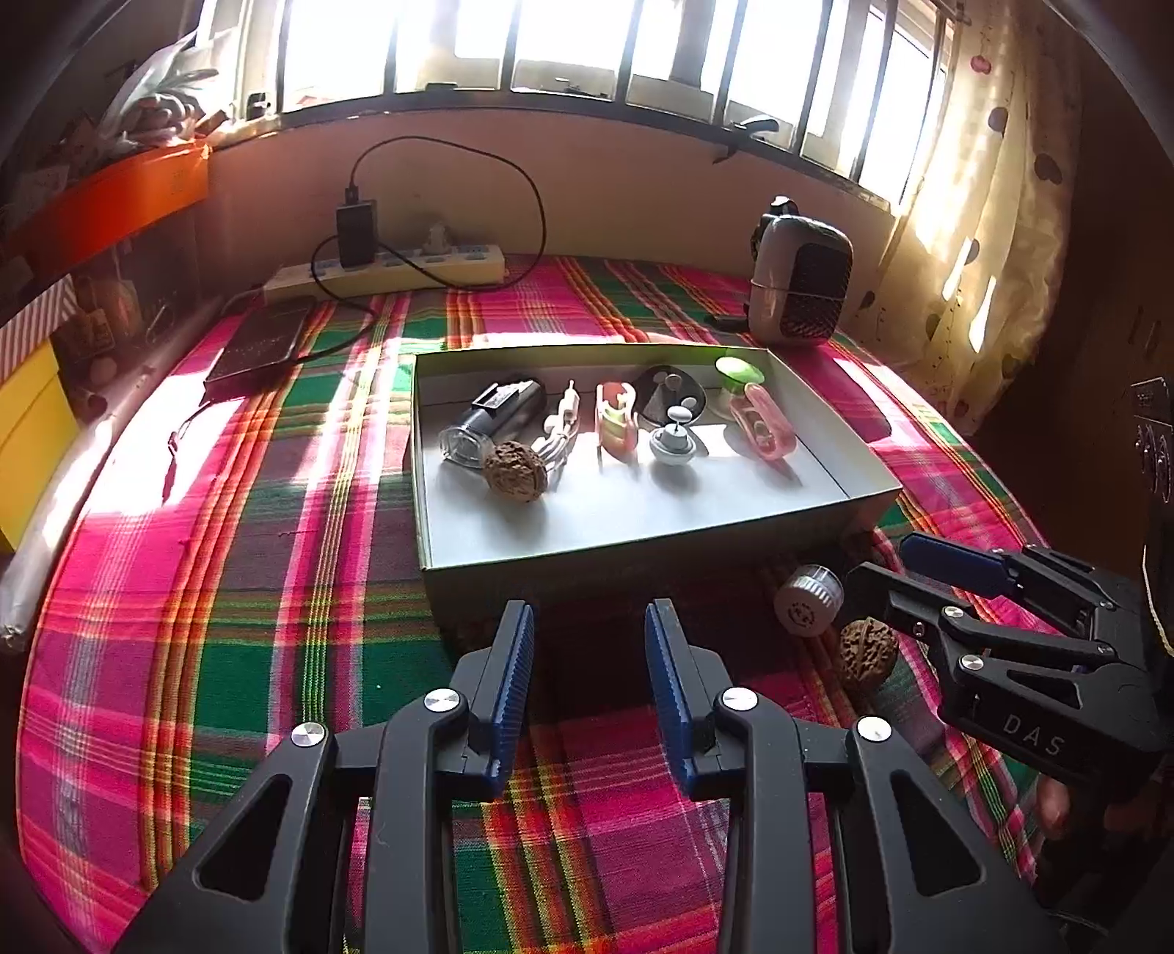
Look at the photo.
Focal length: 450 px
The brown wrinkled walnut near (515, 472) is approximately 29 mm in width.
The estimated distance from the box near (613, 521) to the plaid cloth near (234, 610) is 178 mm.
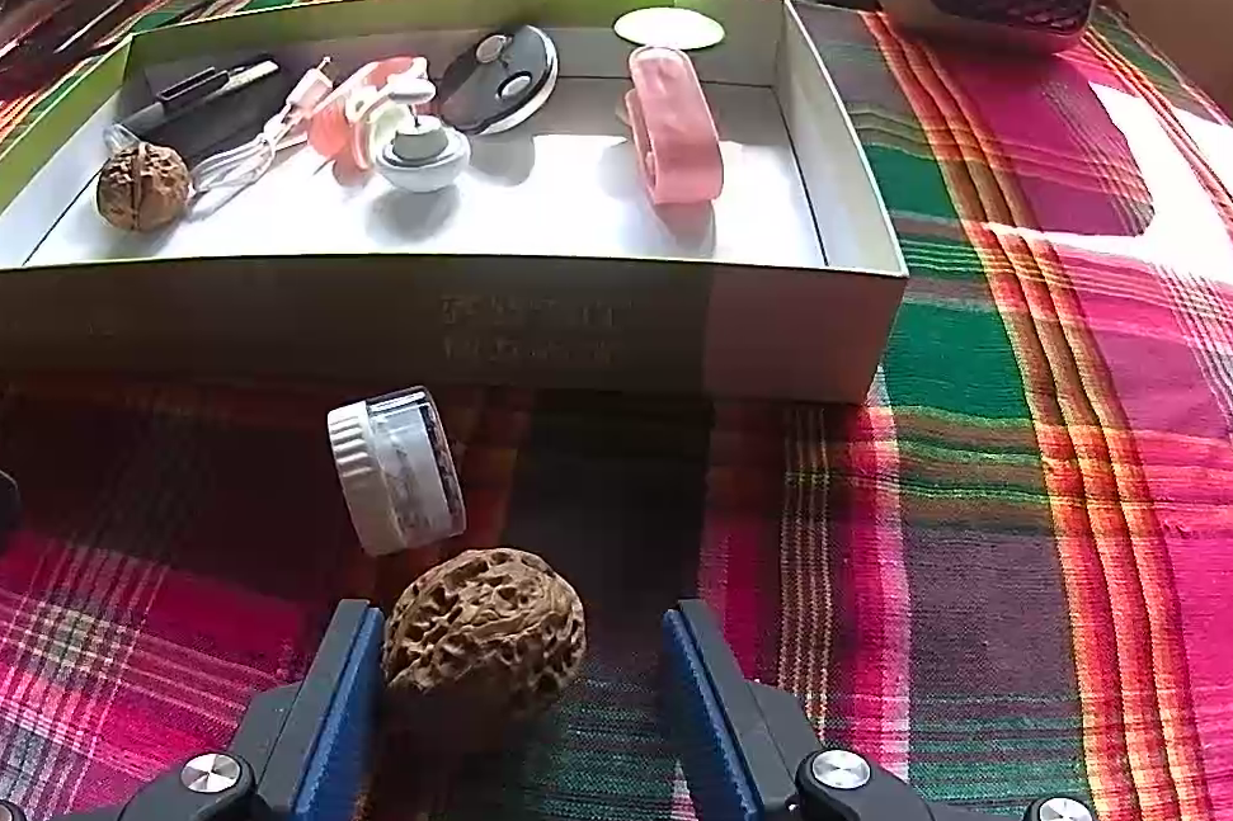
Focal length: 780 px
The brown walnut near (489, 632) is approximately 33 mm in width.
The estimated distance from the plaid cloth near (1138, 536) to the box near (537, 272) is 141 mm.
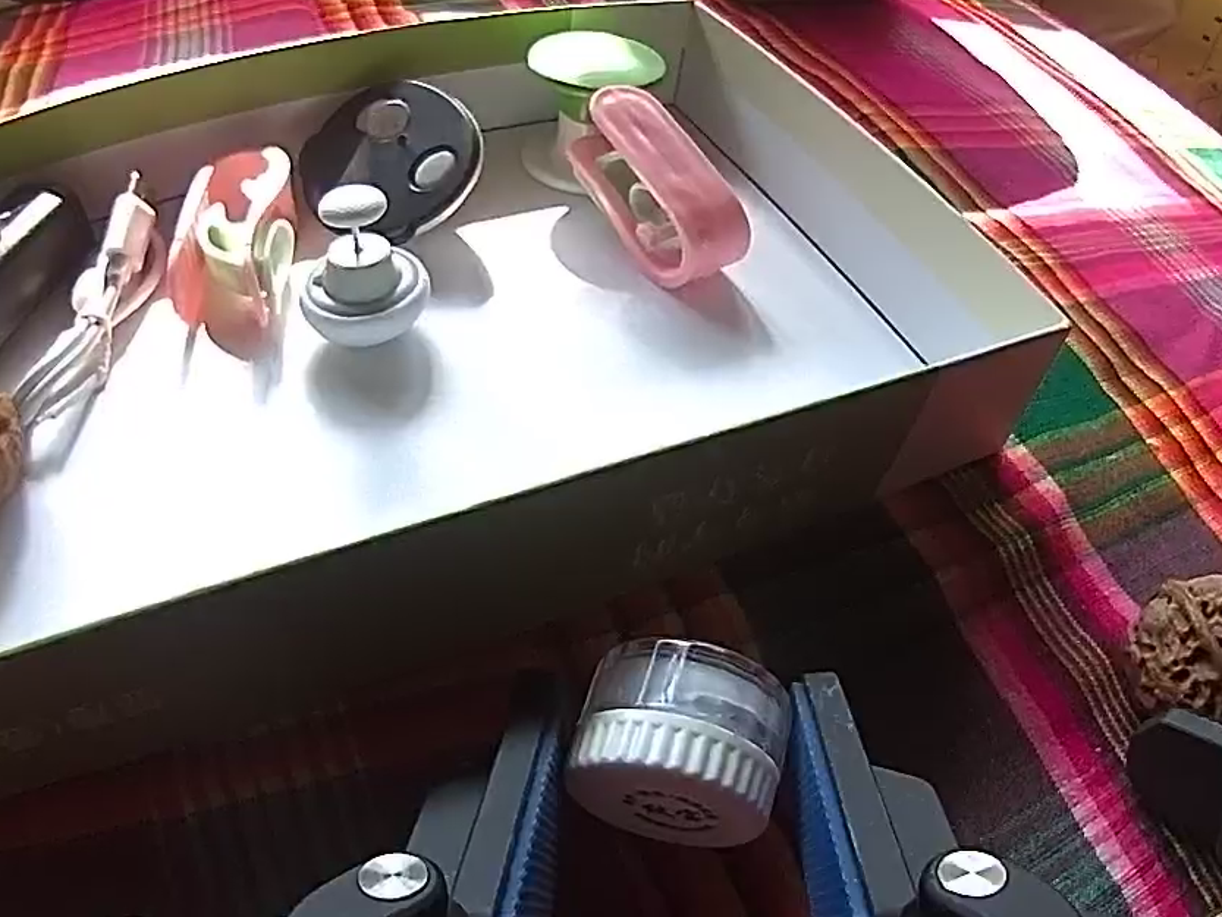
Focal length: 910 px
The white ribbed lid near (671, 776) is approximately 25 mm in width.
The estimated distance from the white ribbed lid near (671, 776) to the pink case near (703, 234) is 118 mm.
